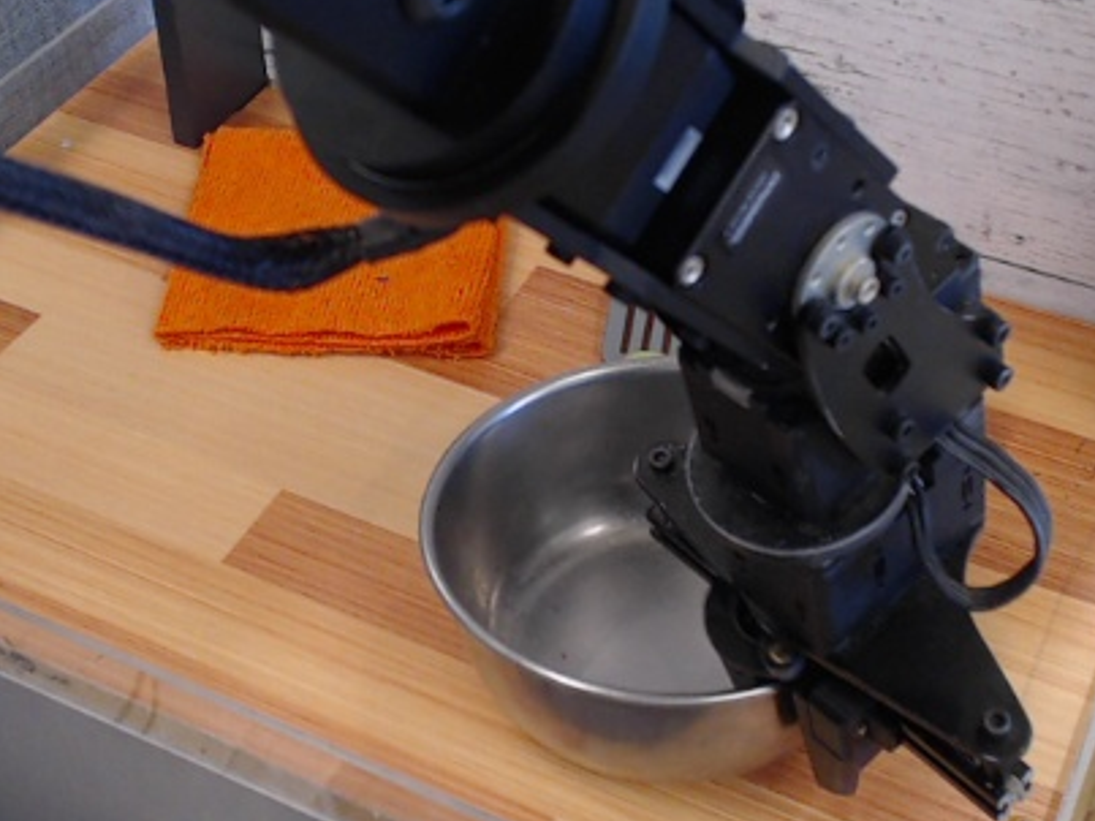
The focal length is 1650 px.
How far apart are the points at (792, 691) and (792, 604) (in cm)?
7.0
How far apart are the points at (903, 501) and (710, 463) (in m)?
0.034
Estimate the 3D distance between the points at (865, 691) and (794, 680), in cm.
4.5
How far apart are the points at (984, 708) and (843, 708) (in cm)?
3.1
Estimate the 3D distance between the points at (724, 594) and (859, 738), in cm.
4.1
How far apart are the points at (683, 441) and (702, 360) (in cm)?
8.9
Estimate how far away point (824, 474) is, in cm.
27.1
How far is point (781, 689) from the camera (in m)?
0.371
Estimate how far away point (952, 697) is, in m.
0.309
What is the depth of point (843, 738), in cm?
33.1
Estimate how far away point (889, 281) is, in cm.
23.4
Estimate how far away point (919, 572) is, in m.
0.323
